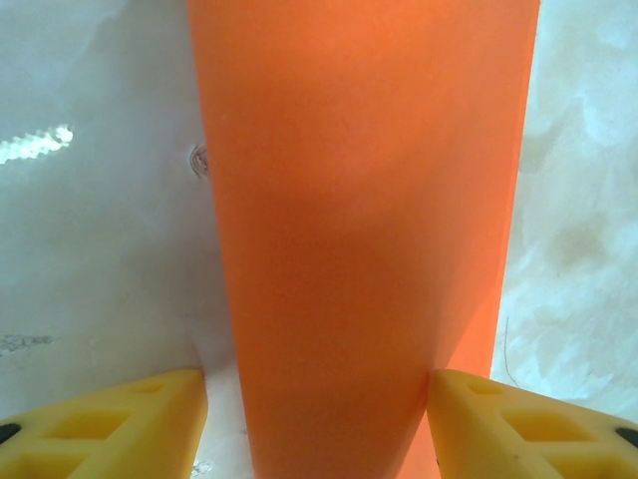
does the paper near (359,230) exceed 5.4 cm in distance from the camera Yes.
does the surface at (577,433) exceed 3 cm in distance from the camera Yes.
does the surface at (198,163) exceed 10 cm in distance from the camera No.
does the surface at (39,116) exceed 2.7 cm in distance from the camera Yes.
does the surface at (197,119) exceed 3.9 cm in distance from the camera Yes.
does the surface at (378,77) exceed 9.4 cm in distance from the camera No.
